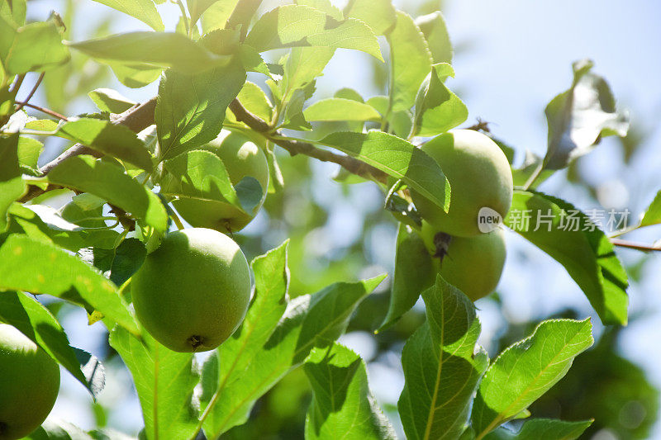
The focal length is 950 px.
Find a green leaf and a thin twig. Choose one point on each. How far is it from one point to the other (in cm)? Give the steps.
Green leaf: at (288, 348), depth ≈ 51.3 cm
Thin twig: at (306, 145), depth ≈ 50.0 cm
Gap across the image ≈ 10.9 cm
Depth gap = 51.3 - 50.0 = 1.3 cm
Straight-line distance = √(gap across the image² + depth gap²) = √(10.9² + 1.3²) = 11.0 cm
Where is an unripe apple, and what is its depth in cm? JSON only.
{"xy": [192, 289], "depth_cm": 41.9}
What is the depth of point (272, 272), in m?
0.497
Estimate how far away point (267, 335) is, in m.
0.507
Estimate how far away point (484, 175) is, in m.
0.474
